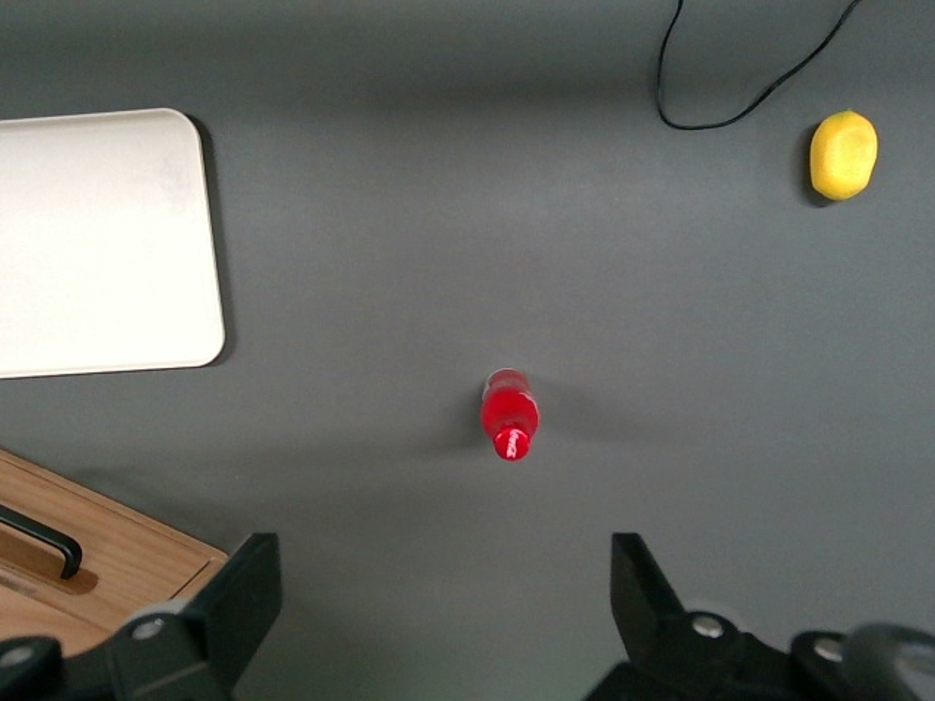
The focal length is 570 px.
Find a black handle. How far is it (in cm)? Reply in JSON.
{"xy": [44, 536], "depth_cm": 50.4}
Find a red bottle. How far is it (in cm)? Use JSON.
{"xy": [510, 415], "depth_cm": 46.1}
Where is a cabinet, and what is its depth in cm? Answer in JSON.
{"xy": [102, 577], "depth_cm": 53.0}
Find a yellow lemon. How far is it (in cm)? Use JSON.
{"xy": [845, 154], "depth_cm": 52.9}
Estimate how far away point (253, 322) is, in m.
0.61
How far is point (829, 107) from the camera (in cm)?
56.2
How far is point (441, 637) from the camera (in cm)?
65.7
